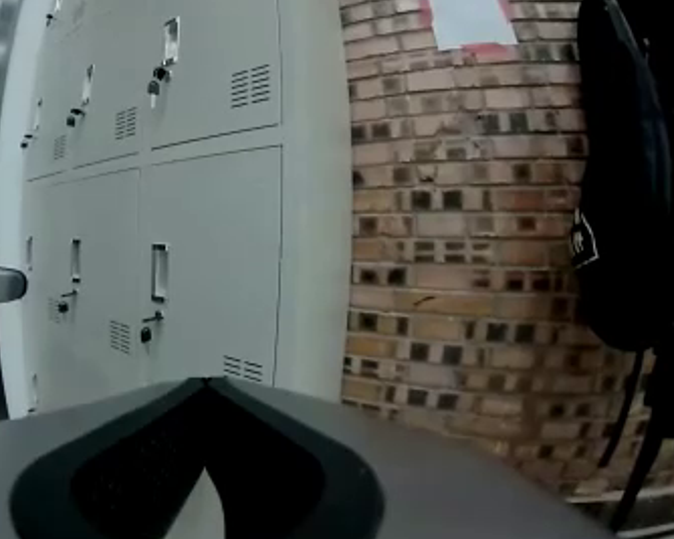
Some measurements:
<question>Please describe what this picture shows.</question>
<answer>The picture shows a bank of pale grey lockers with keys in their locks beside a patterned brick wall, with a black bag-like item with straps hanging on the right and part of the gripper in the foreground.</answer>
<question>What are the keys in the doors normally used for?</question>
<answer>They are normally used for locking and unlocking the doors.</answer>
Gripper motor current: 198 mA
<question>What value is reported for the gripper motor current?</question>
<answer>The reported gripper motor current is 198 mA.</answer>
<question>Depth to pixel (61, 47), please.</question>
<answer>approximately 49.6 centimeters</answer>
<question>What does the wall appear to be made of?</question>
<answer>The wall appears to be made of brick.</answer>
